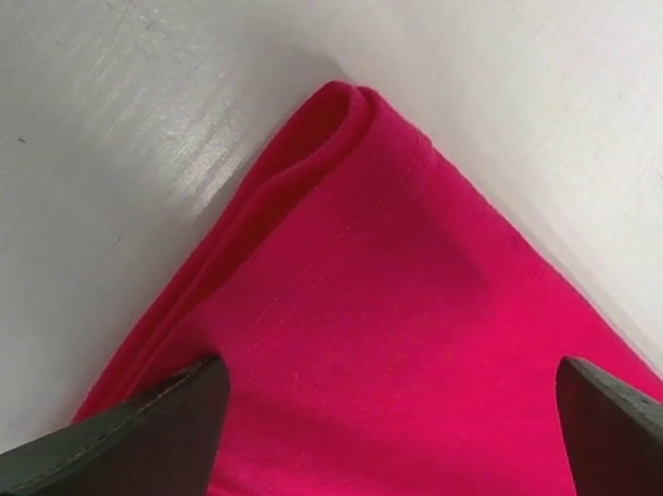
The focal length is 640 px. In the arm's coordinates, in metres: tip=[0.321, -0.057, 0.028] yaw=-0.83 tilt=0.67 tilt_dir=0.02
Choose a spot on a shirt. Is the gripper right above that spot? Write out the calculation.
Shirt: pixel (390, 323)
Where the gripper would land: (354, 348)
Error right in the image ≈ 0.010 m
Error up in the image ≈ 0.005 m
Image right, in the arm's axes = (cos(yaw), sin(yaw)) = (cos(-0.83), sin(-0.83)) = (0.675, -0.738)
Image up, in the arm's axes = (-sin(yaw), cos(yaw)) = (0.738, 0.675)
Move = error right × image right + error up × image up = 0.010 × (0.675, -0.738) + 0.005 × (0.738, 0.675) = (0.010, -0.004) m
Goal = tip + move = (0.321, -0.057) + (0.010, -0.004) = (0.331, -0.061) m
Distance to move = √(0.010² + (-0.004)²) = 0.011 m
Lined up (within 0.02 m)? 0.011 < 0.02, so yes
